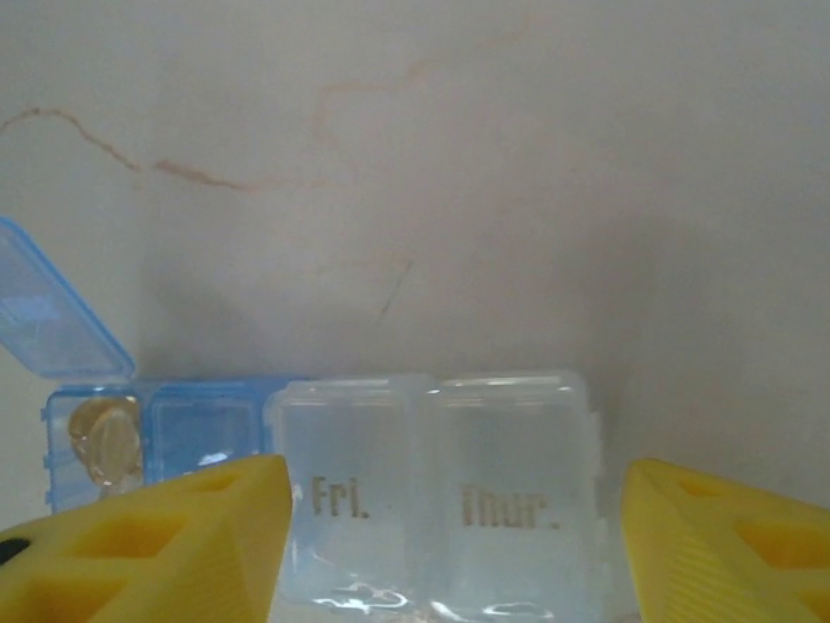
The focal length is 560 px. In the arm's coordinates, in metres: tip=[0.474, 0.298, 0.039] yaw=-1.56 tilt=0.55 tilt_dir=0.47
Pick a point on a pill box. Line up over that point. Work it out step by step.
Pill box: at (446, 499)
Spot straight below the gripper: (456, 482)
Offset right in the image ≈ -0.001 m
Offset up in the image ≈ -0.003 m
Image right, in the arm's axes = (cos(yaw), sin(yaw)) = (cos(-1.56), sin(-1.56)) = (0.011, -1.000)
Image up, in the arm's axes = (-sin(yaw), cos(yaw)) = (1.000, 0.011)
Move = offset right × image right + offset up × image up = -0.001 × (0.011, -1.000) + (-0.003) × (1.000, 0.011) = (-0.003, 0.001) m
Target = tip + move = (0.474, 0.298) + (-0.003, 0.001) = (0.471, 0.299) m
Distance to move = √((-0.003)² + 0.001²) = 0.003 m
Lined up before moving (within 0.02 m)? 0.003 < 0.02, so yes
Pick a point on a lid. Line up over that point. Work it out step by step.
Lid: at (51, 330)
Spot straight below the gripper: (456, 482)
Offset right in the image ≈ -0.115 m
Offset up in the image ≈ 0.022 m
Image right, in the arm's axes = (cos(yaw), sin(yaw)) = (cos(-1.56), sin(-1.56)) = (0.011, -1.000)
Image up, in the arm's axes = (-sin(yaw), cos(yaw)) = (1.000, 0.011)
Move = offset right × image right + offset up × image up = -0.115 × (0.011, -1.000) + 0.022 × (1.000, 0.011) = (0.021, 0.115) m
Target = tip + move = (0.474, 0.298) + (0.021, 0.115) = (0.495, 0.413) m
Distance to move = √(0.021² + 0.115²) = 0.117 m
Lined up before moving (within 0.02 m)? 0.117 ≥ 0.02, so no
